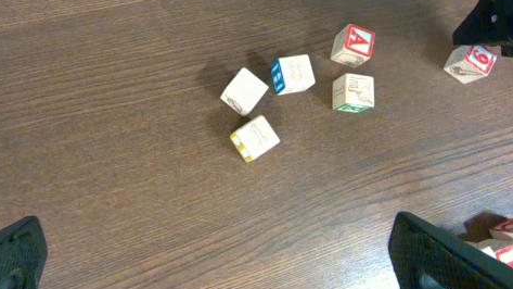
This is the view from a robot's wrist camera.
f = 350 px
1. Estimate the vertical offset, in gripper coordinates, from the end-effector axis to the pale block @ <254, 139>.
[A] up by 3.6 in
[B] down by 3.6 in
[B] down by 3.6 in
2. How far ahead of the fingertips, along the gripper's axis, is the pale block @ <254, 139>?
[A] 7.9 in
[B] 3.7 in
[A] 7.9 in
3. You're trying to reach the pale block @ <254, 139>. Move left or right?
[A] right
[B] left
[A] right
